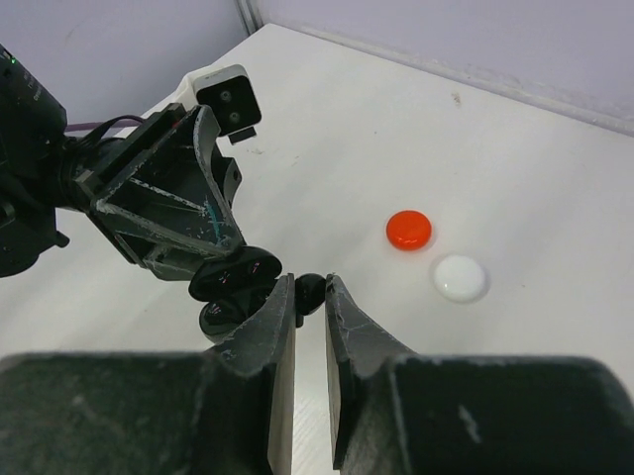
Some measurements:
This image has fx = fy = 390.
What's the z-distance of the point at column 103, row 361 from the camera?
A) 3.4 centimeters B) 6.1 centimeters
A
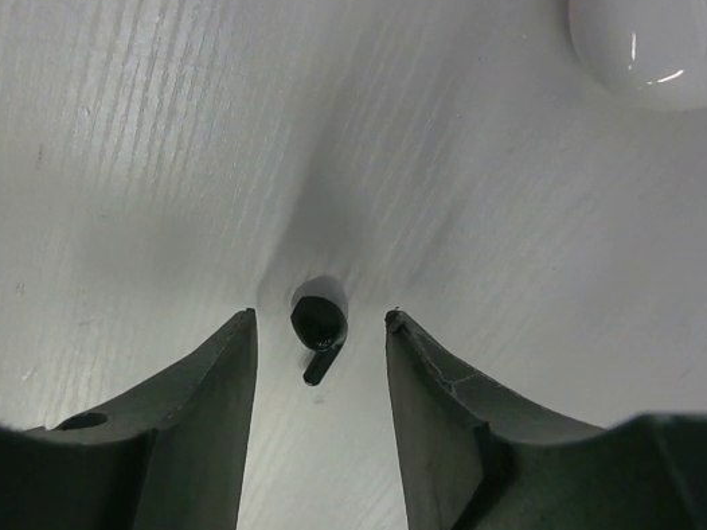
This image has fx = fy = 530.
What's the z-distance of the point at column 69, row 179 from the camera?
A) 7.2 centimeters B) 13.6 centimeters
B
